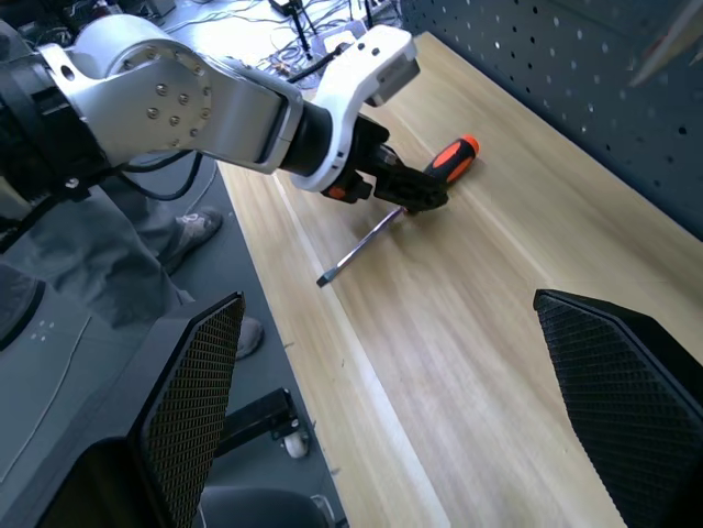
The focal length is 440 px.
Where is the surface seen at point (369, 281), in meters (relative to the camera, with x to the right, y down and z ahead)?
(0.019, 0.014, 0.350)

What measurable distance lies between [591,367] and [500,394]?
208 millimetres

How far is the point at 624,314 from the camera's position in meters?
0.08

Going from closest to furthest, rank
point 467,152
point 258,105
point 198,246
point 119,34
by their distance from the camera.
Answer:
1. point 119,34
2. point 258,105
3. point 467,152
4. point 198,246

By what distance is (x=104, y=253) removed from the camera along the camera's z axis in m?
0.85

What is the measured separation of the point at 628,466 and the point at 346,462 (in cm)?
23.1

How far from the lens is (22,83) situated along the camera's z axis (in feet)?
0.64

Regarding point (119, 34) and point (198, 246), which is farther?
point (198, 246)

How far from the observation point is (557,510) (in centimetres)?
23.3

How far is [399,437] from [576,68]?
11.81 inches

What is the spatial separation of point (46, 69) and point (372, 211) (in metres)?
0.26

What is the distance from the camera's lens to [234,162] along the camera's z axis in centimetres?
26.8

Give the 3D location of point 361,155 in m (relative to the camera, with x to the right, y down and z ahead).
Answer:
(0.011, -0.075, 0.304)

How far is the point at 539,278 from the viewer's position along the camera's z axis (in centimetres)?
30.9

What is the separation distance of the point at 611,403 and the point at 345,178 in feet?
0.81

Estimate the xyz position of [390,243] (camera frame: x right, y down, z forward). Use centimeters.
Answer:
(3.7, -1.7, 36.4)

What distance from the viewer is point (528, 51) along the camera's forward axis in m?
0.37

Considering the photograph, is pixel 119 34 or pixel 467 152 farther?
pixel 467 152

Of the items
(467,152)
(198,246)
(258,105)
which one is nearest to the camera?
(258,105)

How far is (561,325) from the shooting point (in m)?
0.09

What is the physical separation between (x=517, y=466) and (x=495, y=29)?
36.8 cm

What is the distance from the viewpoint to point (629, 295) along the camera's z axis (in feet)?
0.94

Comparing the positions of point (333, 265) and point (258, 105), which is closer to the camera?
point (258, 105)
